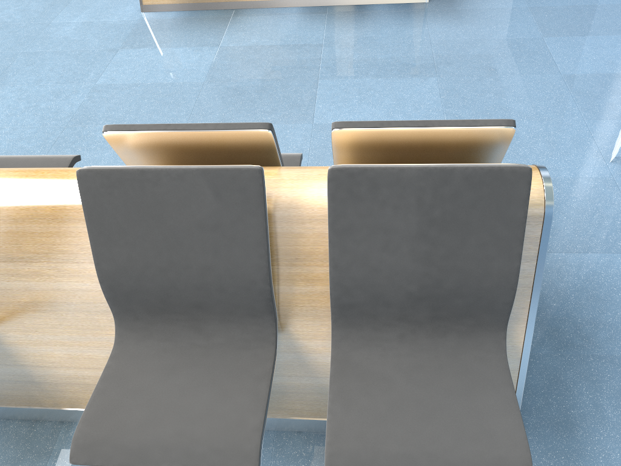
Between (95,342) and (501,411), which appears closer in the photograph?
(501,411)

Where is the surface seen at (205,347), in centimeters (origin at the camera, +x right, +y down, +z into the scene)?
(-31, 34, 158)

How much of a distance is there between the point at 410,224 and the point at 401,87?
2.12 m

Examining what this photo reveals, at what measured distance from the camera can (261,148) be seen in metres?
1.56

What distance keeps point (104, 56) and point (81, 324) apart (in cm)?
275

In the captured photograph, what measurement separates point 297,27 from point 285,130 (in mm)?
1326

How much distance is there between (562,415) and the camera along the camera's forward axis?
1763 millimetres

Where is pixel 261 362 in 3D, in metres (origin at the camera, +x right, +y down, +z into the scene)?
(-0.14, 0.37, 1.54)

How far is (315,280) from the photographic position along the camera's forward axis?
5.03ft

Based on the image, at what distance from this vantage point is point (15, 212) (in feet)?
5.01

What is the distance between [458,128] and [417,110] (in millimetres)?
1726

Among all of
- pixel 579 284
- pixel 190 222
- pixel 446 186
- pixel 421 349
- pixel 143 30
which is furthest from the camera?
pixel 143 30

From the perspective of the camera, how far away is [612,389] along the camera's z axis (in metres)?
1.82

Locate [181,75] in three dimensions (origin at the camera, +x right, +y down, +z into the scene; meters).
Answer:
(-0.85, -1.04, 3.55)

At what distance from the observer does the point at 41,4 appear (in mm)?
4595

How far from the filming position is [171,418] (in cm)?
141

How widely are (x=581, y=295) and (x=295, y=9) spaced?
3105 mm

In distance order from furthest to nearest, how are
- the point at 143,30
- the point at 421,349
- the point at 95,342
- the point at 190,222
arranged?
the point at 143,30 → the point at 95,342 → the point at 421,349 → the point at 190,222

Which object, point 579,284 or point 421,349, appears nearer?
point 421,349

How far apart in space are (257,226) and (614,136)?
7.41 ft

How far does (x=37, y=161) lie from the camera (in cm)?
226

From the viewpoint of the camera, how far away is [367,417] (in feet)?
4.52

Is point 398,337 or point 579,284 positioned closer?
point 398,337
